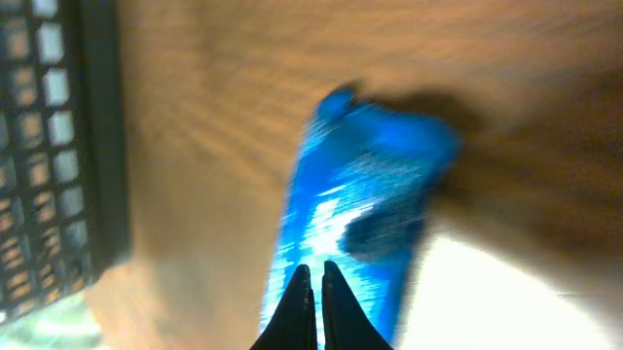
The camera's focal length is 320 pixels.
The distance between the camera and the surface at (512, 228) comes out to 94 millimeters.
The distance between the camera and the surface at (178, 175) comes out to 250 millimeters.
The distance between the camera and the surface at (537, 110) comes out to 85 millimeters.
